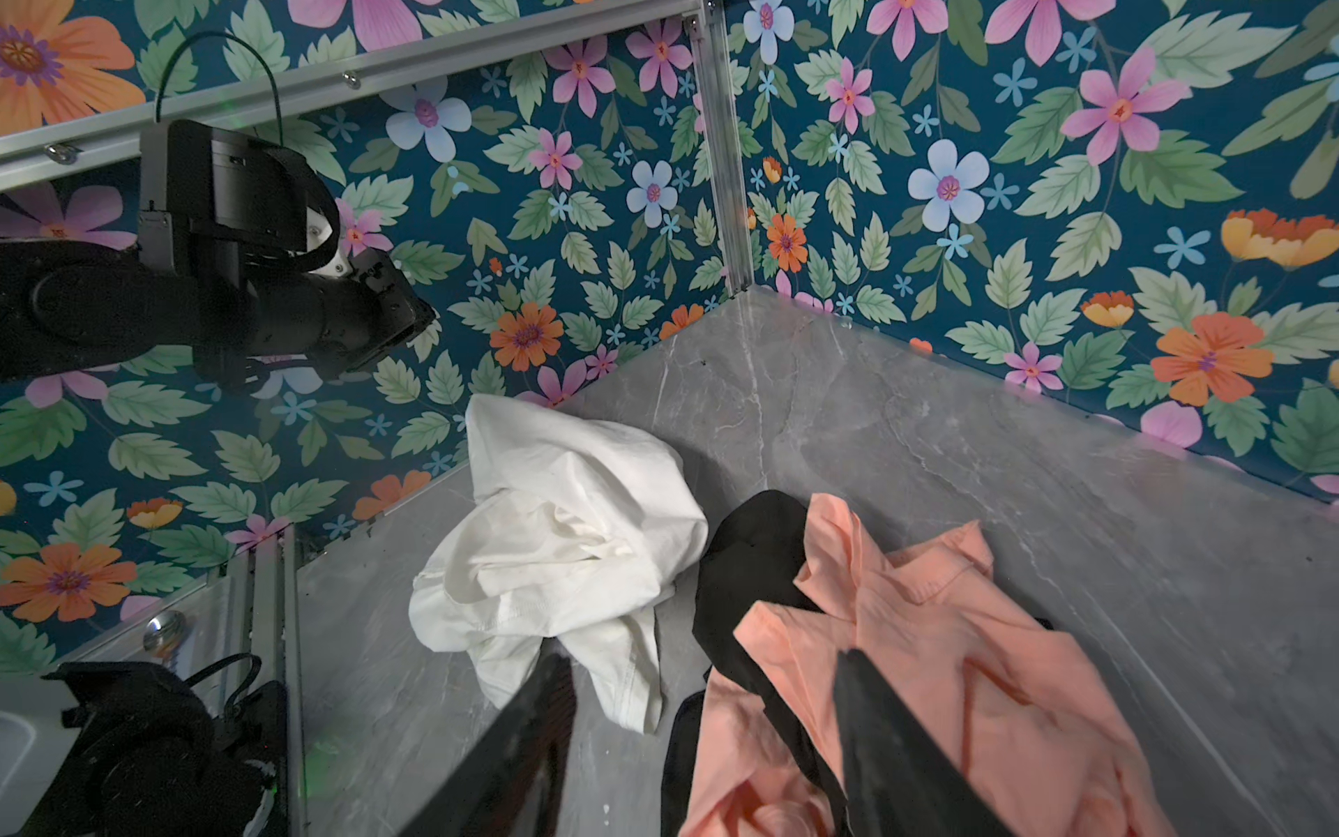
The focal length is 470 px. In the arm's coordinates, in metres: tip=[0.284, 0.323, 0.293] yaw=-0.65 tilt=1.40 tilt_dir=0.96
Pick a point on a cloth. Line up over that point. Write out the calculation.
Cloth: at (574, 542)
Spot straight below the gripper: below the image
Error right in the image ≈ -0.140 m
Error up in the image ≈ 0.202 m
Image right, in the arm's axes = (cos(yaw), sin(yaw)) = (cos(-0.65), sin(-0.65)) = (0.796, -0.605)
Image up, in the arm's axes = (-sin(yaw), cos(yaw)) = (0.605, 0.796)
Move = error right · image right + error up · image up = -0.140 · (0.796, -0.605) + 0.202 · (0.605, 0.796) = (0.011, 0.245) m
Target = tip + move = (0.284, 0.323) + (0.011, 0.245) = (0.295, 0.568) m
Length of the move = √(0.011² + 0.245²) = 0.245 m
Lined up before the move (within 0.02 m)? 0.245 ≥ 0.02, so no
